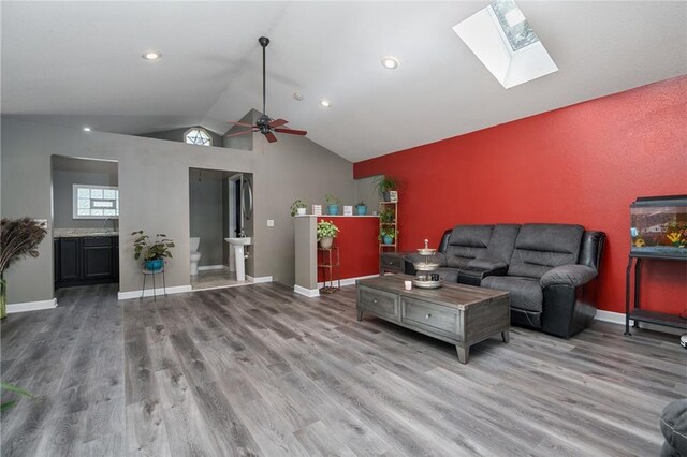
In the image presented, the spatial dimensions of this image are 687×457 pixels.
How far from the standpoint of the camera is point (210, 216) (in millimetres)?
7770

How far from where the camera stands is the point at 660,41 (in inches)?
109

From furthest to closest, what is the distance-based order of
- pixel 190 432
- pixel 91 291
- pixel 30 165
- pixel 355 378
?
pixel 91 291, pixel 30 165, pixel 355 378, pixel 190 432

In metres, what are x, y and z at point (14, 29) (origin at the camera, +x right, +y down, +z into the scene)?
(-2.45, -1.48, 2.41)

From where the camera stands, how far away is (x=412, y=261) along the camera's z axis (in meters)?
4.47

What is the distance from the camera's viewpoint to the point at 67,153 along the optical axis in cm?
443

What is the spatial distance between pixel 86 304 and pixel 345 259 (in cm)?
383

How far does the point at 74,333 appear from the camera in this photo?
3.35 metres

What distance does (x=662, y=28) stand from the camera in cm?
265

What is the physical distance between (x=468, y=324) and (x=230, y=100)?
5.21 meters

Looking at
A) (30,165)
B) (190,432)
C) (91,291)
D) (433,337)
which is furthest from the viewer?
(91,291)

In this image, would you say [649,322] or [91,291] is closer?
[649,322]

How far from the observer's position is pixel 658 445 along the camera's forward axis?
1.62 metres

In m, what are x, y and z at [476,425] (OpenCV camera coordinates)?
(0.74, 1.10, 1.80)

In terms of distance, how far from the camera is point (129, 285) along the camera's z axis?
16.0 feet

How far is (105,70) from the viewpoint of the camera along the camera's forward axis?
10.8 ft

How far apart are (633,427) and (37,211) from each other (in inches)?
247

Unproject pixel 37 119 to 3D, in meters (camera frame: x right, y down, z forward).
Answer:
(-4.01, -1.43, 4.24)

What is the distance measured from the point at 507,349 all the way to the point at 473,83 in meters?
2.91

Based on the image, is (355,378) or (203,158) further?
(203,158)

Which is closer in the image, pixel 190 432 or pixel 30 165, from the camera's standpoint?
pixel 190 432

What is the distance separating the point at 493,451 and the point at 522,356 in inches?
52.5

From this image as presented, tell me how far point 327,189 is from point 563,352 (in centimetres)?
494
